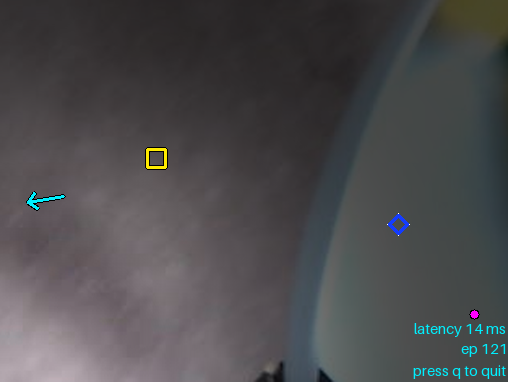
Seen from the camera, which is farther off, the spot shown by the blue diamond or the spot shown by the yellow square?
The spot shown by the yellow square.
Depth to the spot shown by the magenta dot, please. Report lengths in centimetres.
16.2 cm.
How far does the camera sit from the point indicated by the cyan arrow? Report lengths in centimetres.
28.4 cm.
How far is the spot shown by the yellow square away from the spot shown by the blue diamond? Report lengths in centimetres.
17.8 cm.
